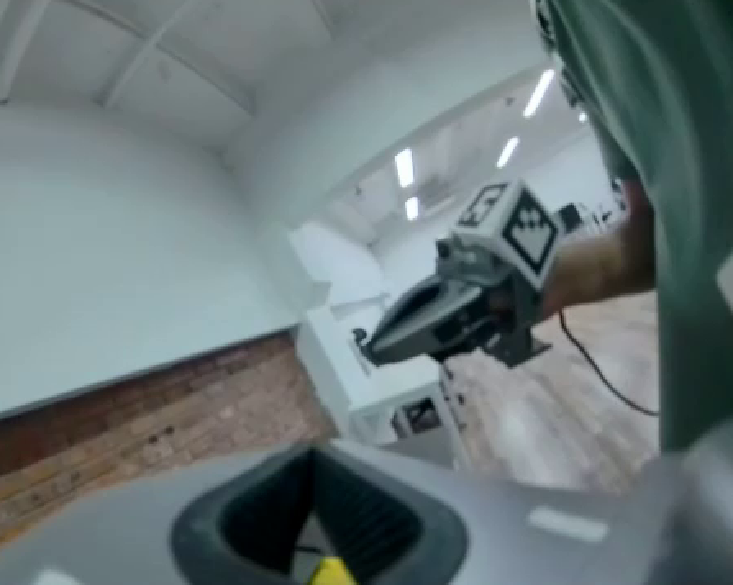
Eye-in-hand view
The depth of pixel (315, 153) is 172cm.
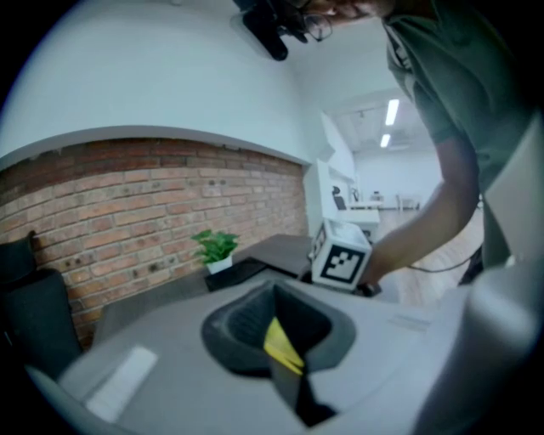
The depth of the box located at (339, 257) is 15cm.
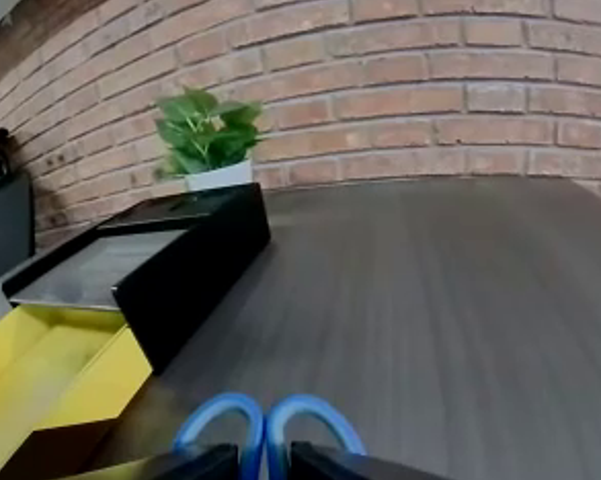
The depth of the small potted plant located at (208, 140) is 43cm.
